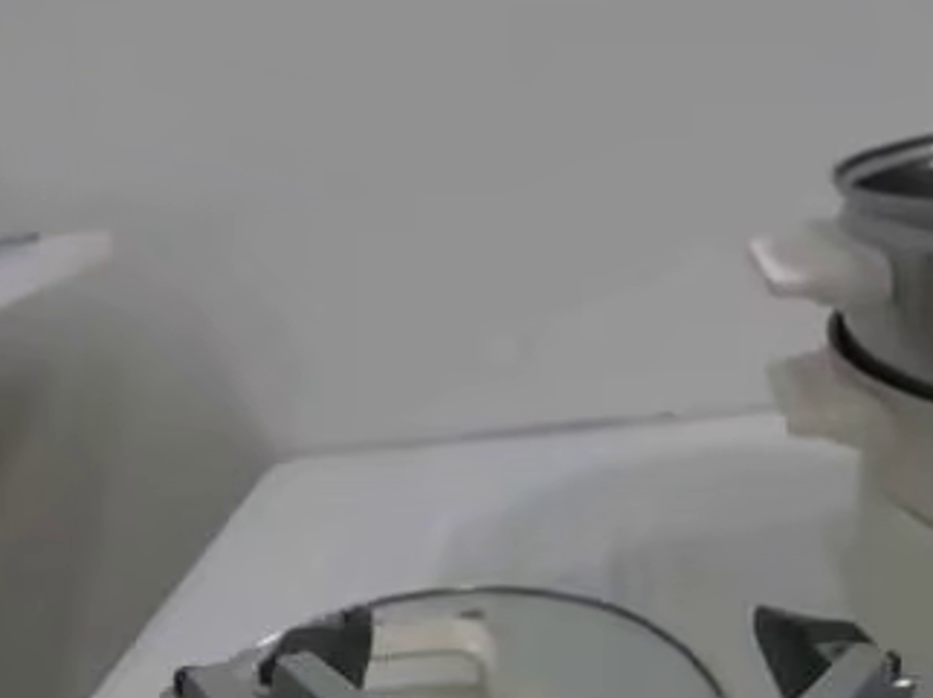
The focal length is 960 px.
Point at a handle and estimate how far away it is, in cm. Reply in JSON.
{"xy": [812, 262], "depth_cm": 37.2}
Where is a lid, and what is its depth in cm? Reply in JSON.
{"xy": [438, 635], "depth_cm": 38.7}
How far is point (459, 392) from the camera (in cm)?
75.9
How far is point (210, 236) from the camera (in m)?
0.73
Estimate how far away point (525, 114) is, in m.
0.68
